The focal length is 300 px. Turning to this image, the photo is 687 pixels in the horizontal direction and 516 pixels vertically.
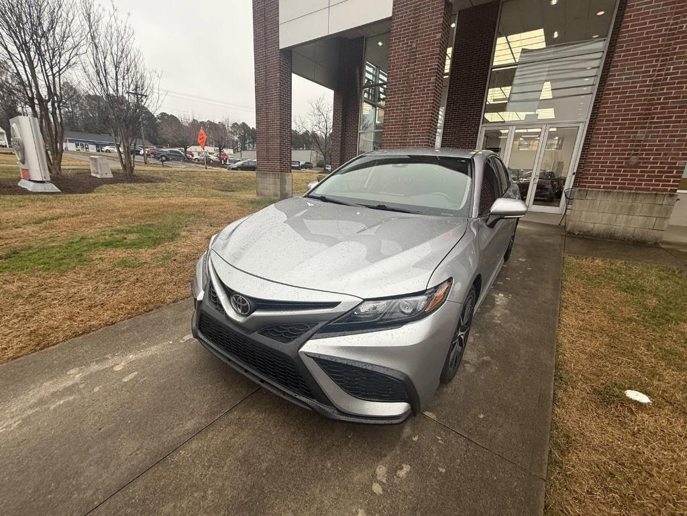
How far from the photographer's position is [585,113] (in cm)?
797

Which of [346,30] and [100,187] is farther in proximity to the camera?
[100,187]

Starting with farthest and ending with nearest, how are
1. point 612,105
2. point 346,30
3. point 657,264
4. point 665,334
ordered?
point 346,30, point 612,105, point 657,264, point 665,334

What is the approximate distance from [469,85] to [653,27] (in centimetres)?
461

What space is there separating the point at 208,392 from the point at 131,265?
2.76m

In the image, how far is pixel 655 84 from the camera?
502cm

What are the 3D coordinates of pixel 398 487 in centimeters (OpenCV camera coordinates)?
(25, 107, 140)

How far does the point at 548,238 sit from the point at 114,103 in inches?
695

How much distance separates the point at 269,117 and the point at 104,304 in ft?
28.8

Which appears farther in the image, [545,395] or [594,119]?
[594,119]

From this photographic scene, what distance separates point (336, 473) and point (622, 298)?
3.67 meters

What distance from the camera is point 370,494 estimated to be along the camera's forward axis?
1.37 m

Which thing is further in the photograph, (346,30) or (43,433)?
(346,30)

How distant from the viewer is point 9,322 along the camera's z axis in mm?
2484

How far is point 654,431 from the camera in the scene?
1708 mm

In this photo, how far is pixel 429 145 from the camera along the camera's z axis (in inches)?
276

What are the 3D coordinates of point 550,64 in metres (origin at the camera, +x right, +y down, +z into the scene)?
(5.78, -5.39, 8.40)

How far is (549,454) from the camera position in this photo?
1575 millimetres

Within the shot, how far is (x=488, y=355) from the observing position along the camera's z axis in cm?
238

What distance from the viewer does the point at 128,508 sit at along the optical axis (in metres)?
1.28

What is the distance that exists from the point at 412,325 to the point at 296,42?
33.0 ft

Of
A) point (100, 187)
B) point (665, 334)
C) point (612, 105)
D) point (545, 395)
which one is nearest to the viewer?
point (545, 395)

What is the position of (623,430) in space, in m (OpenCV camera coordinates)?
(1.60, 0.98, 1.71)
